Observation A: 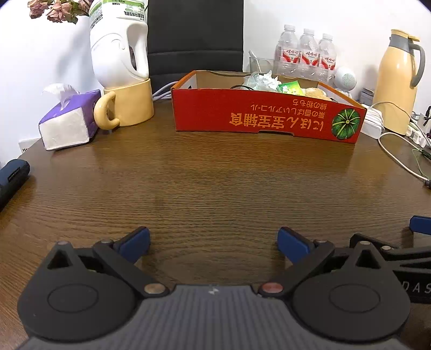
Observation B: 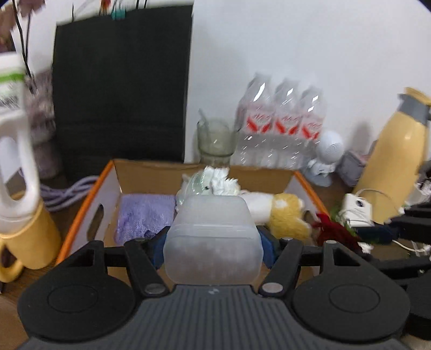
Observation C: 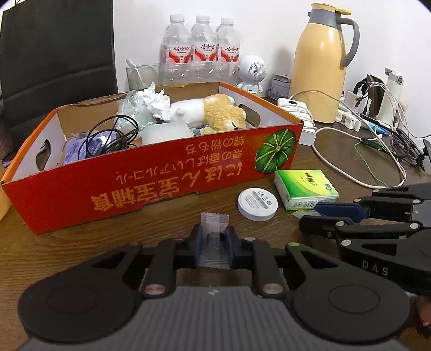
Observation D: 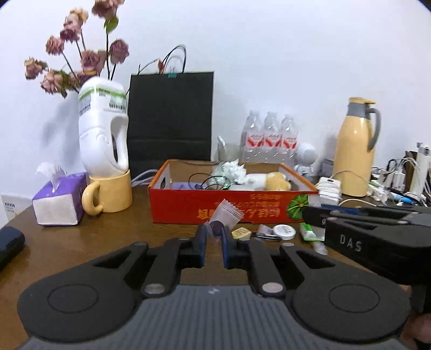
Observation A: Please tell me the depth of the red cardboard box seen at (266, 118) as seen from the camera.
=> Approx. 29.0 cm.
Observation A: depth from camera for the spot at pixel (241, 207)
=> Approx. 18.6 cm.
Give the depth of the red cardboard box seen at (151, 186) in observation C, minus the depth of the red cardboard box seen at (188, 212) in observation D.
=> -18.1 cm.
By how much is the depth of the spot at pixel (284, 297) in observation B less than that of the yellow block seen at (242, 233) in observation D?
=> 27.2 cm.
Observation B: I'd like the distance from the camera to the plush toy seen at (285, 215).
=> Approx. 27.6 cm.
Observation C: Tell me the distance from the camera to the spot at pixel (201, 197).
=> Approx. 20.9 cm.
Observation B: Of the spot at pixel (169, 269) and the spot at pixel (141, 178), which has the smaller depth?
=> The spot at pixel (169, 269).
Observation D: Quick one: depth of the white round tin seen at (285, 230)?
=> Approx. 33.8 cm.
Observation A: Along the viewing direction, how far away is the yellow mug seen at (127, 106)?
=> Approx. 32.2 cm.
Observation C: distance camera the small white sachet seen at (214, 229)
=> Approx. 14.2 cm.
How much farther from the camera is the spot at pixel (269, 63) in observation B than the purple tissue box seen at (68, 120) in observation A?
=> 9.8 cm.
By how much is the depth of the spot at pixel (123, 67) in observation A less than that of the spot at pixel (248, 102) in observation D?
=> 36.7 cm.
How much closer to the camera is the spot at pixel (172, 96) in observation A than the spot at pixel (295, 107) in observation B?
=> 10.1 cm.
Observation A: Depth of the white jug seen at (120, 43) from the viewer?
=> Approx. 25.5 cm.
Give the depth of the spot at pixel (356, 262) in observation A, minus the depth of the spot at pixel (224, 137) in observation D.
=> -61.5 cm.
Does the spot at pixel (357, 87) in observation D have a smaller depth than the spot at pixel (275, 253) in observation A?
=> No.
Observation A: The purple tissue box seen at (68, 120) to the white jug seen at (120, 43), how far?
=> Approx. 15.6 cm.
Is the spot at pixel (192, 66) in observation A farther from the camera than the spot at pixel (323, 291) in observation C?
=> Yes.
